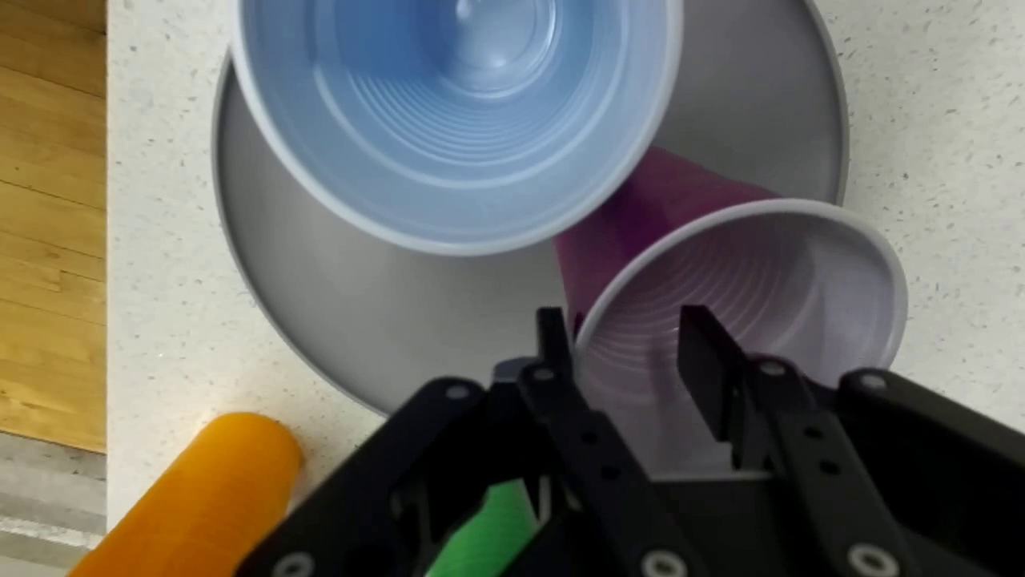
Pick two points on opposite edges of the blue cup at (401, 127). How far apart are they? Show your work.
True size ≈ 8.5 cm
Opposite edges: (260, 127), (657, 127)
Apparent size = 657 - 260 = 397 px
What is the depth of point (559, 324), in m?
0.154
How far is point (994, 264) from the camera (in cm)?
27.0
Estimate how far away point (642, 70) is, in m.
0.135
